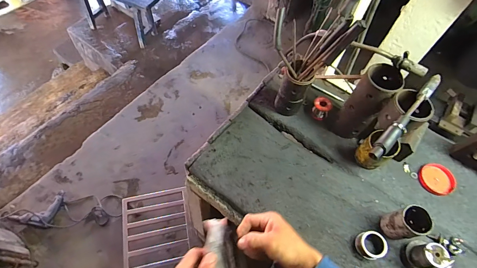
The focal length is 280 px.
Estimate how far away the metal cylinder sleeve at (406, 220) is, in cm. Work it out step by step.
Endpoints: (382, 233), (430, 215)
True size ~ 12.0 cm
Apparent size = sqrt((430 - 382)**2 + (233 - 215)**2) = 51 px
Depth = focal length * true size / apparent size = 280 * 12.0 / 51 = 65.9 cm
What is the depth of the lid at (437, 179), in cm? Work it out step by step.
Endpoints: (418, 179), (455, 179)
True size ~ 10.6 cm
Apparent size = 455 - 418 = 37 px
Depth = focal length * true size / apparent size = 280 * 10.6 / 37 = 80.2 cm
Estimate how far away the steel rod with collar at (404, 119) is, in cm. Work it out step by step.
Endpoints: (440, 76), (371, 158)
True size ~ 22.7 cm
Apparent size = sqrt((440 - 371)**2 + (158 - 76)**2) = 107 px
Depth = focal length * true size / apparent size = 280 * 22.7 / 107 = 59.4 cm
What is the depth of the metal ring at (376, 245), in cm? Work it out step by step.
Endpoints: (354, 245), (388, 245)
True size ~ 8.2 cm
Apparent size = 388 - 354 = 34 px
Depth = focal length * true size / apparent size = 280 * 8.2 / 34 = 67.5 cm
